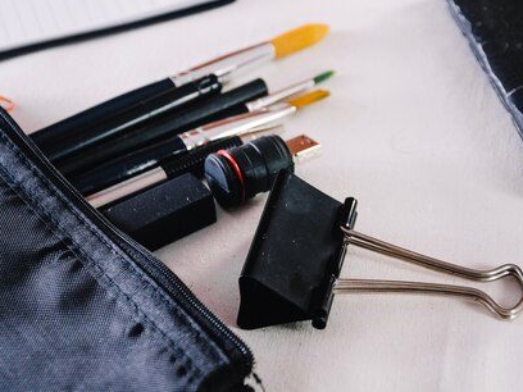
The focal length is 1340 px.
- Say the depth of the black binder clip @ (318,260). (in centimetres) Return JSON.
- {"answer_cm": 44.6}
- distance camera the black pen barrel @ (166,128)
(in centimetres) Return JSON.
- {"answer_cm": 50.8}
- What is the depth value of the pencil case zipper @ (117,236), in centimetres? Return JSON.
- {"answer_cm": 44.1}
